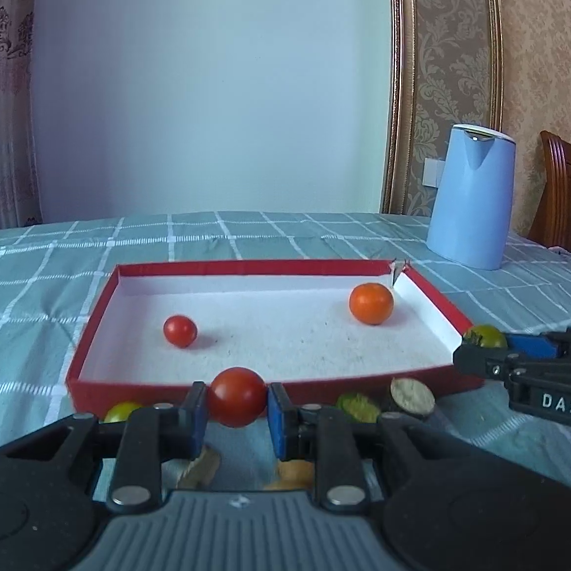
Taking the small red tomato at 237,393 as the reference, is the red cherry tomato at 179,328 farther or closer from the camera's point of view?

Farther

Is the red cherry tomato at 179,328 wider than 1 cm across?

Yes

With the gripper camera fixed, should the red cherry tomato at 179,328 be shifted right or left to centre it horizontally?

Right

